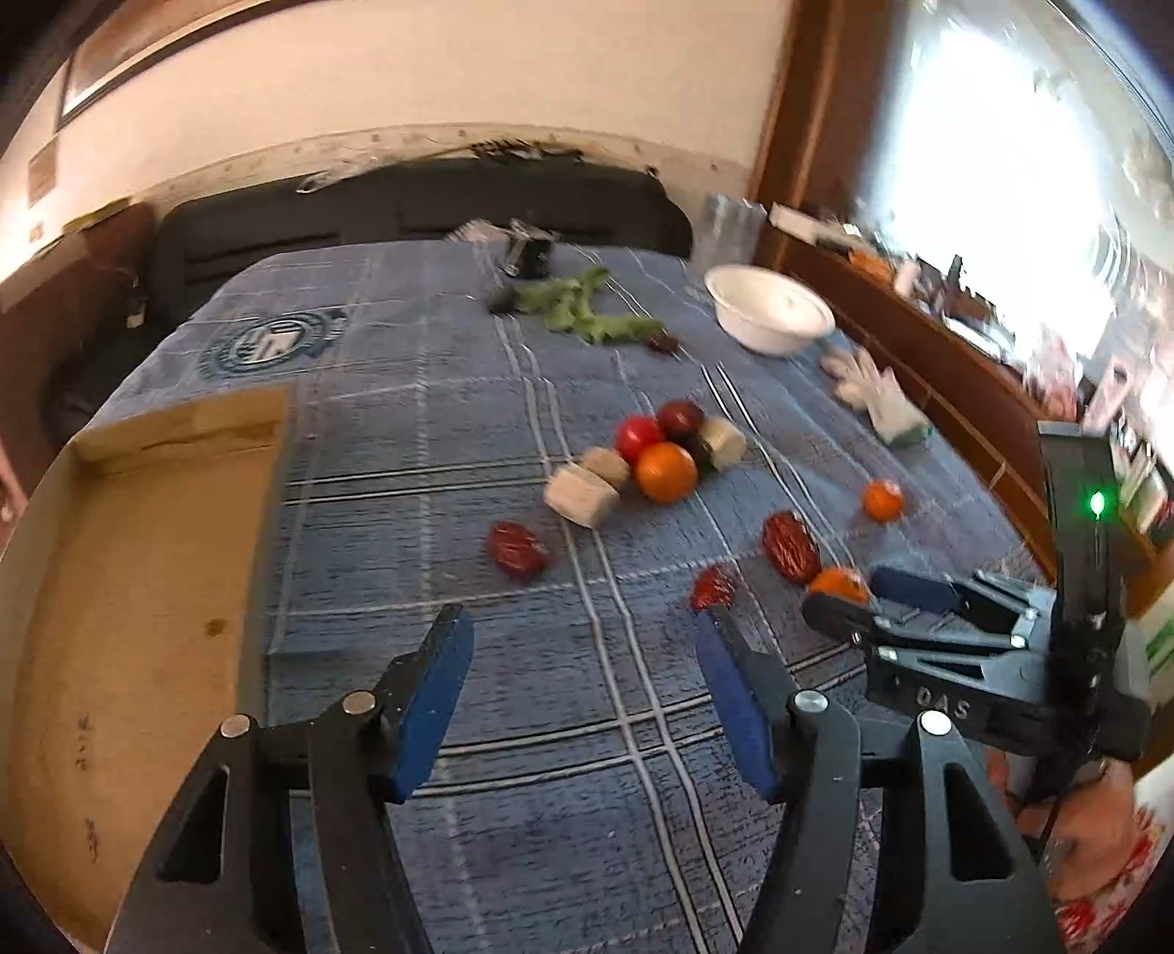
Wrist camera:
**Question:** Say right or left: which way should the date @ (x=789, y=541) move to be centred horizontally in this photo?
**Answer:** Left.

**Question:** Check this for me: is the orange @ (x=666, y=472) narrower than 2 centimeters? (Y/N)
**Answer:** N.

